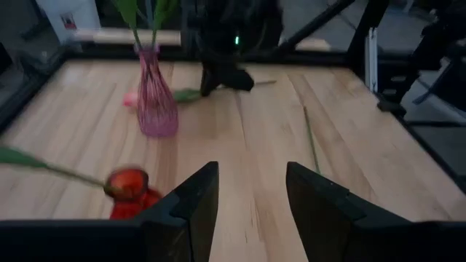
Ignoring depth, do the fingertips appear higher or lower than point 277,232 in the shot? higher
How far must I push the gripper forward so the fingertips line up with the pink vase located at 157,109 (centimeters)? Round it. 27
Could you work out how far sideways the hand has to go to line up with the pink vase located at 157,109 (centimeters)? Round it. 13 left
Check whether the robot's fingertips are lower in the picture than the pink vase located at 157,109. yes
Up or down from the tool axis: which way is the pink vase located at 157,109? down
